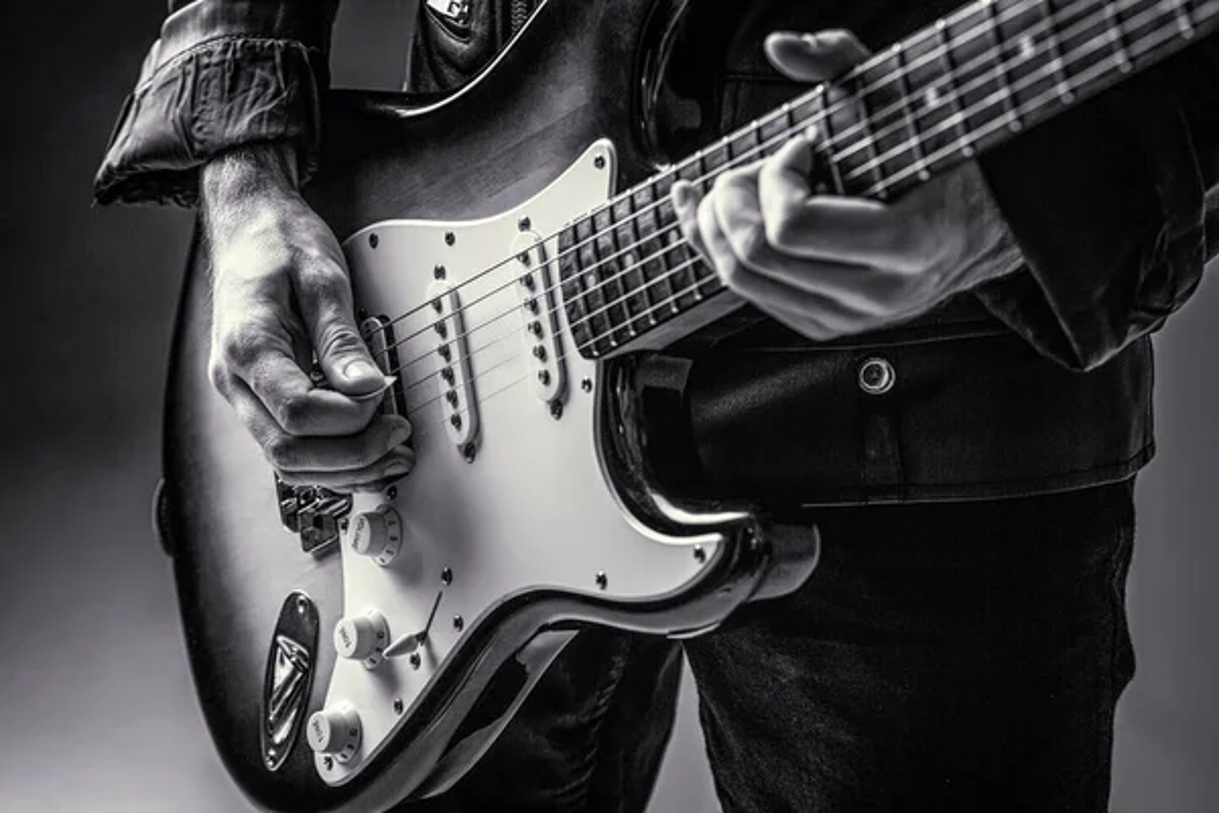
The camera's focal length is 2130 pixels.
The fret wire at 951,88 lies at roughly 71.7 cm from the camera.
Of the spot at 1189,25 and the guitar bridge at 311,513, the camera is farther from the guitar bridge at 311,513.
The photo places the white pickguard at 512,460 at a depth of 91.7 cm.
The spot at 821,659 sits 90.5 cm from the camera.
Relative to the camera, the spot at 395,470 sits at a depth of 97.6 cm.
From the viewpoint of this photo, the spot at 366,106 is 103.8 cm away.
